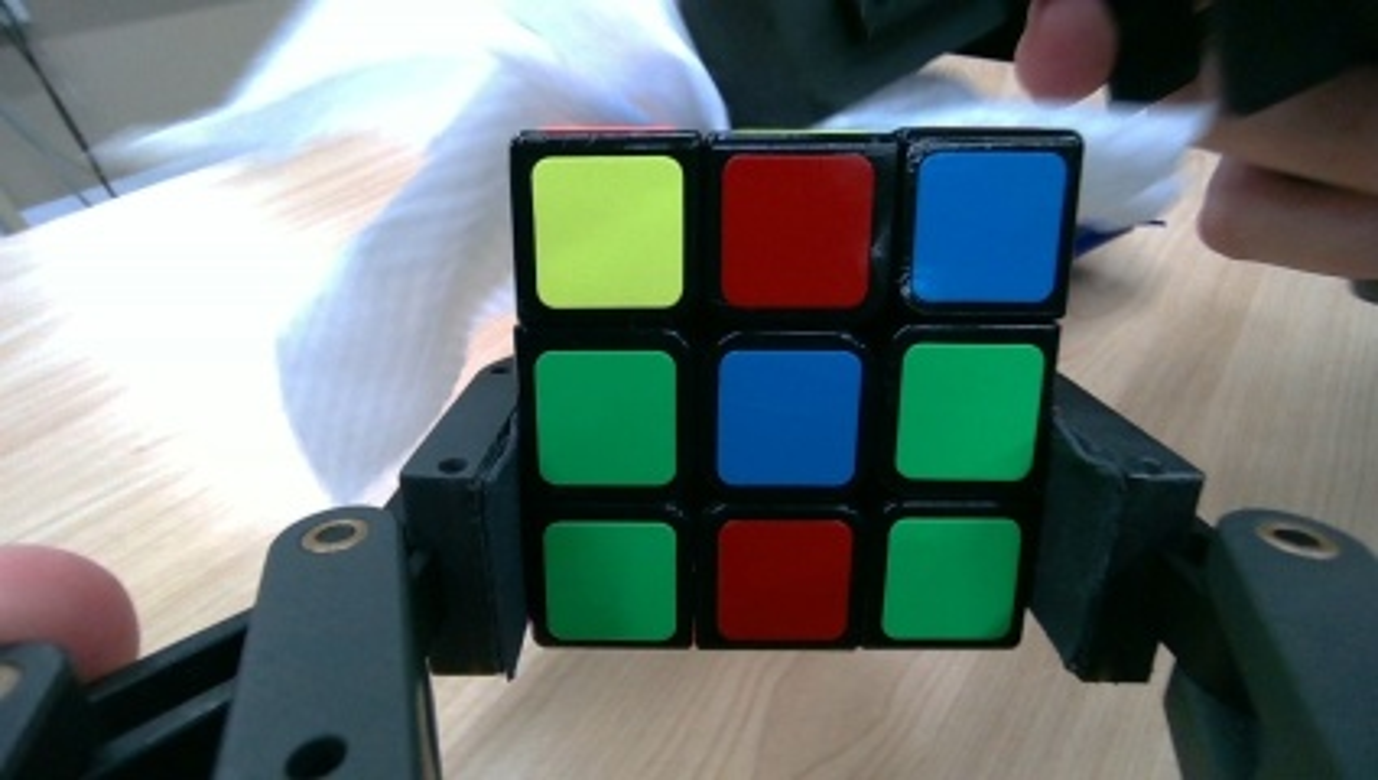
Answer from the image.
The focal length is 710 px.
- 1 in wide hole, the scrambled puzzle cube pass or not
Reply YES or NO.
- NO.
